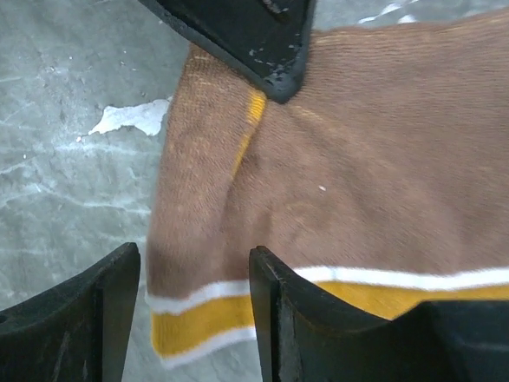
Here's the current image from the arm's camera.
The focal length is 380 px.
- Report fingertip-to-brown towel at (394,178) range.
[A] 351 mm [B] 150 mm [C] 229 mm [D] 98 mm
- [D]
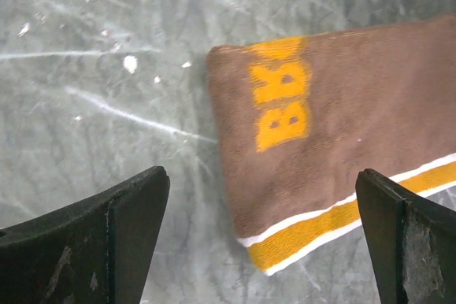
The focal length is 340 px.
- Report fingertip-to-brown towel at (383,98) range.
[A] 175 mm [B] 44 mm [C] 110 mm [D] 70 mm
- [C]
